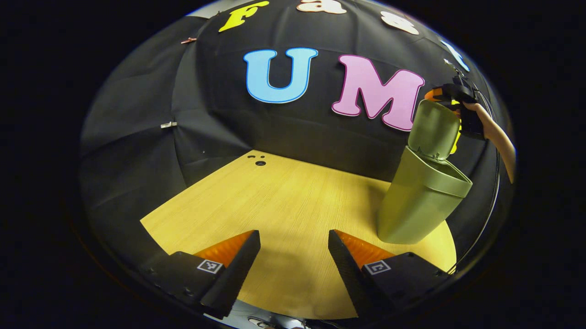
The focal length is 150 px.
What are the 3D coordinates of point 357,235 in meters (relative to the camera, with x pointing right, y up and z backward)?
(0.202, -0.237, -0.383)

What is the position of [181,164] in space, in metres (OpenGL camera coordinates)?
(-0.689, 0.032, -0.711)

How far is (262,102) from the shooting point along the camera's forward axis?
602 mm

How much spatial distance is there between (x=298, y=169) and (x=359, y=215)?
397mm

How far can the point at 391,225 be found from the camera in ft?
1.01

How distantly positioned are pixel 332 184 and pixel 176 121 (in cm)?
93.5

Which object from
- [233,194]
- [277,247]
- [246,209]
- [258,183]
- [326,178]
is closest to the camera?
[277,247]

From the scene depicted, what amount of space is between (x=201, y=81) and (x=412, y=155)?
1.03m

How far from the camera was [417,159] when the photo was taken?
0.24 metres

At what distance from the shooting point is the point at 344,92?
471mm

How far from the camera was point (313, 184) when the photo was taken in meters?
0.63

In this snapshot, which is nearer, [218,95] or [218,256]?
[218,256]

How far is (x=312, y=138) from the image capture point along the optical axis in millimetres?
644

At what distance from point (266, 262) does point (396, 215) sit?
0.36 m

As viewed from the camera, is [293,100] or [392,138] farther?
[293,100]

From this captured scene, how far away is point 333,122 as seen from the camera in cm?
56.3

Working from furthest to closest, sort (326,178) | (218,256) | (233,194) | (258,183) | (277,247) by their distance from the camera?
(326,178), (258,183), (233,194), (277,247), (218,256)

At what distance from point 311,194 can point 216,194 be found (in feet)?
1.21

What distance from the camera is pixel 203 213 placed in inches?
15.53

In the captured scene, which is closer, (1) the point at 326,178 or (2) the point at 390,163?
(2) the point at 390,163

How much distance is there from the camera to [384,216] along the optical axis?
36.6 centimetres

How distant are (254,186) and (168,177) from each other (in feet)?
1.97

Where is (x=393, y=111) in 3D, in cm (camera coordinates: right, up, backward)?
(38.2, 24.6, -41.9)
